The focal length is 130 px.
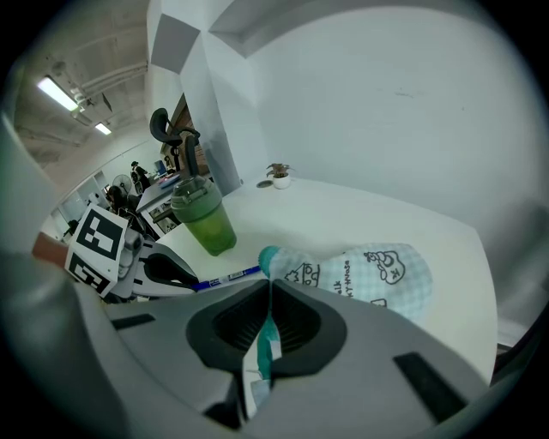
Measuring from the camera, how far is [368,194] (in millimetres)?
326

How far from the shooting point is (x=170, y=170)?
7.045 feet

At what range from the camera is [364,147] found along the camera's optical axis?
0.33m

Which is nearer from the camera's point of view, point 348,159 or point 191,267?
point 191,267

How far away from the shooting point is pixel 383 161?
0.31 metres

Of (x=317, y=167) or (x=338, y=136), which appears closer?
(x=338, y=136)

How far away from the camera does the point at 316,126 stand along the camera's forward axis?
391 mm

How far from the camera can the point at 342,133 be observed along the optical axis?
348 mm

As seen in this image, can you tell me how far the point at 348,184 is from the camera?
433mm

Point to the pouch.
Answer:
(361, 269)

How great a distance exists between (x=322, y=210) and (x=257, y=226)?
16.4 cm

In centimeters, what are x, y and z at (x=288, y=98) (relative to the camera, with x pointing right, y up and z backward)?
(5.9, 44.6, -38.5)

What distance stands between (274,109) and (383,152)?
443mm

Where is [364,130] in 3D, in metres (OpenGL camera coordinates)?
(0.274, 0.258, -0.299)

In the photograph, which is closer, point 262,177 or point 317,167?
point 317,167

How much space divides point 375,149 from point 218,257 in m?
0.52

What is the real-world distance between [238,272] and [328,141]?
1.565 ft

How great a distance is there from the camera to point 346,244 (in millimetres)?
216
